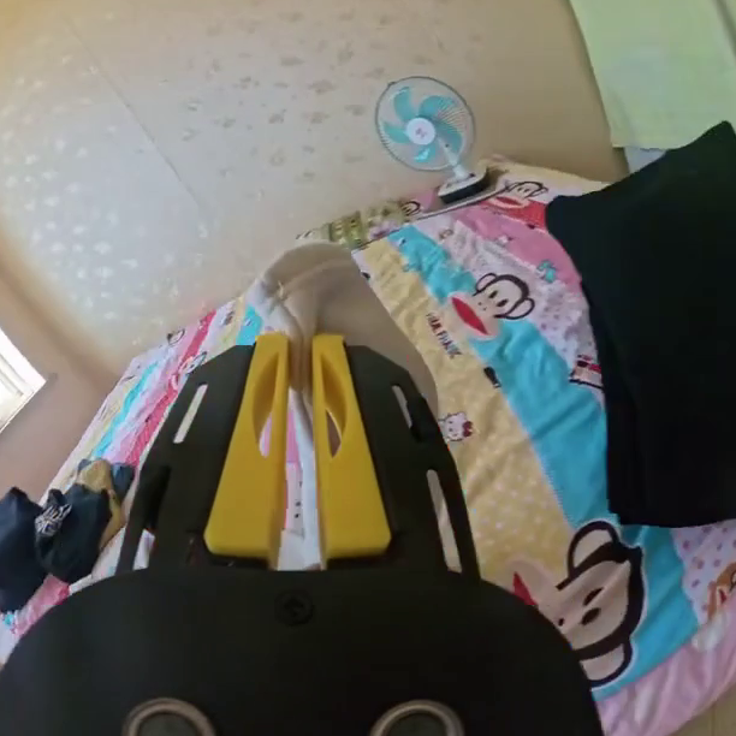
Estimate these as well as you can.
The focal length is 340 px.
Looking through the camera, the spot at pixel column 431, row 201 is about 127.3 cm away.
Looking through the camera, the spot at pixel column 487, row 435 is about 44.7 cm away.
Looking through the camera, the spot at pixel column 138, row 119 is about 98.0 cm away.
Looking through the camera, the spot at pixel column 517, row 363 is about 51.0 cm away.
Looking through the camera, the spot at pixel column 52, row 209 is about 108.3 cm away.
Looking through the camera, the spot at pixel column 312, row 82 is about 105.3 cm away.
